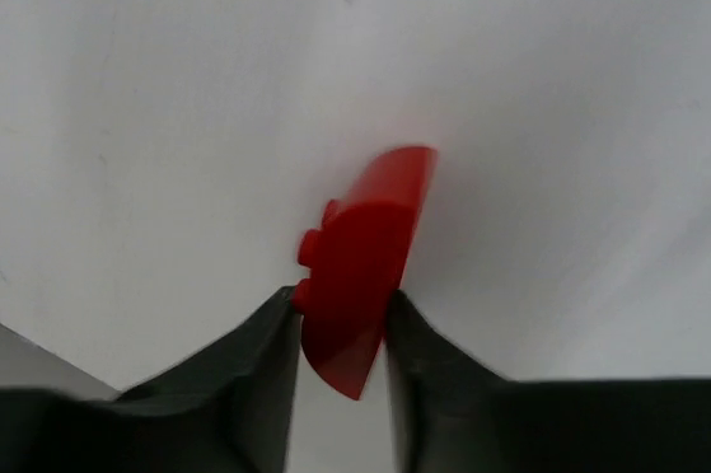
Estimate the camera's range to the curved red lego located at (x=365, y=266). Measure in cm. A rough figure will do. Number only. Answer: 11
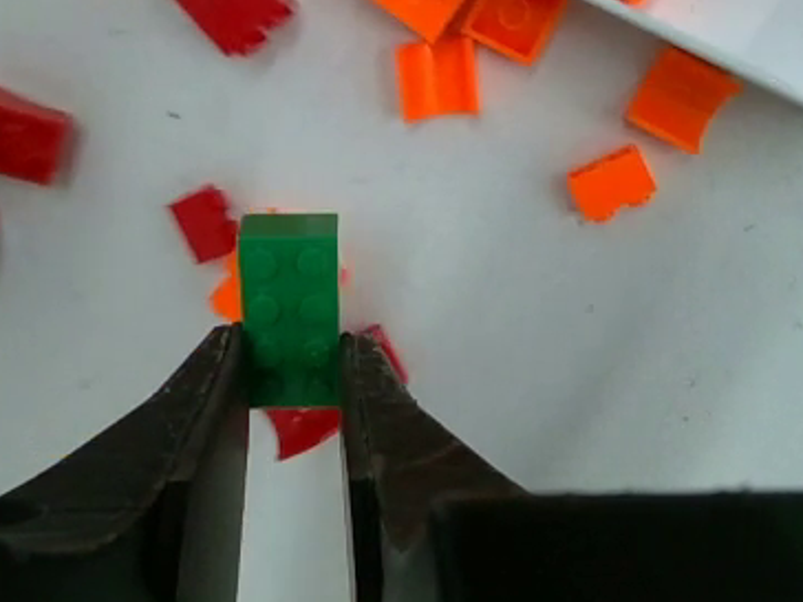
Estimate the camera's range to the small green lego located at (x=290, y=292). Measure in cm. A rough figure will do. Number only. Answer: 14
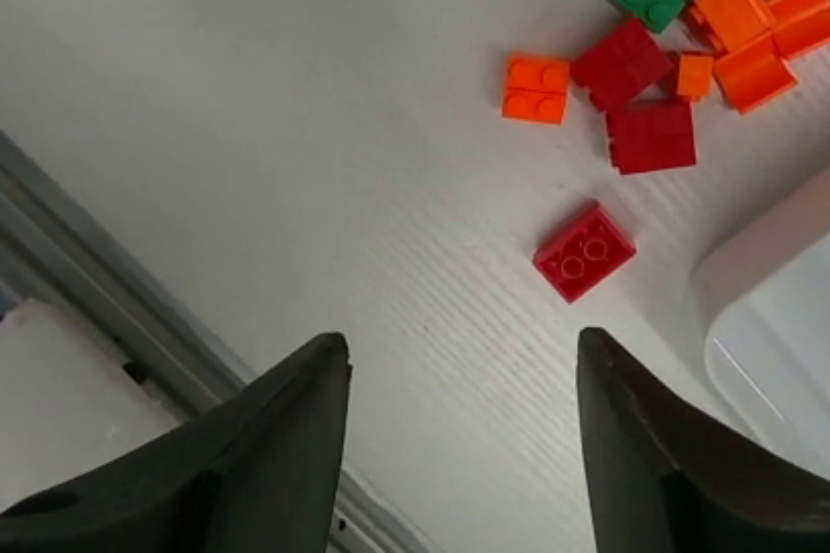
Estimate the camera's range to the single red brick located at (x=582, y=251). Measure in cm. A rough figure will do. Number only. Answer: 22
